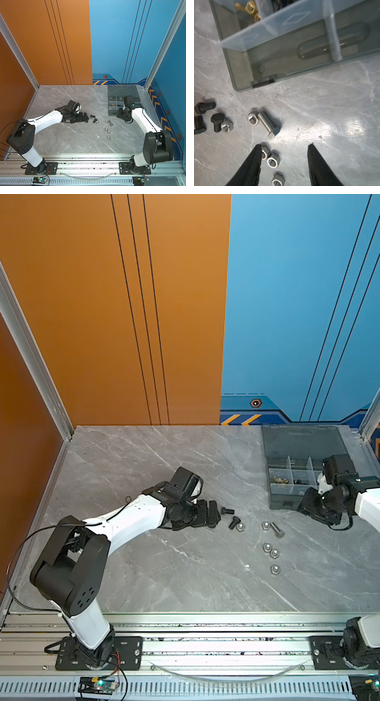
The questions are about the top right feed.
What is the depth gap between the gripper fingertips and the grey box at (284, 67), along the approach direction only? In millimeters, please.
Around 115 millimeters forward.
